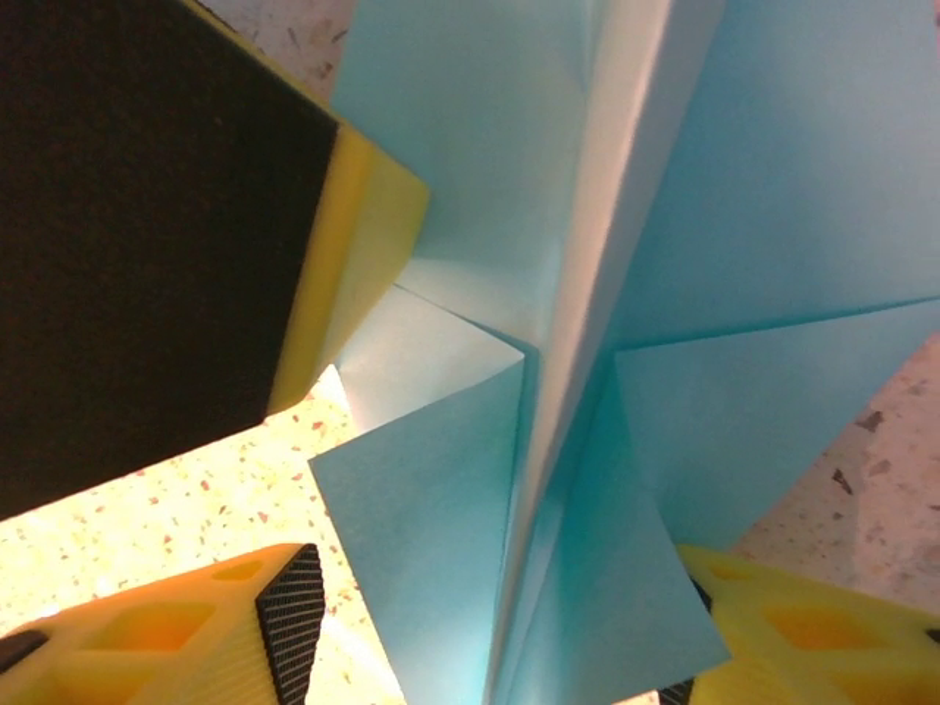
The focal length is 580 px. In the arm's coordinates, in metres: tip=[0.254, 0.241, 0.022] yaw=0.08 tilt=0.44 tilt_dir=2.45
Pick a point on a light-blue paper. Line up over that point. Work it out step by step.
Light-blue paper: at (673, 268)
Where the gripper would land: (480, 572)
Gap right in the picture ~ 0.027 m
Gap up in the picture ~ 0.049 m
Picture right, in the arm's axes = (cos(yaw), sin(yaw)) = (cos(0.08), sin(0.08)) = (0.997, 0.080)
Picture up, in the arm's axes = (-sin(yaw), cos(yaw)) = (-0.080, 0.997)
Move = gap right * picture right + gap up * picture up = 0.027 * (0.997, 0.080) + 0.049 * (-0.080, 0.997) = (0.023, 0.051) m
Goal = tip + move = (0.254, 0.241) + (0.023, 0.051) = (0.277, 0.292) m
Length of the move = sqrt(0.023**2 + 0.051**2) = 0.056 m
Already lined up (within 0.02 m)? 0.056 >= 0.02, so no
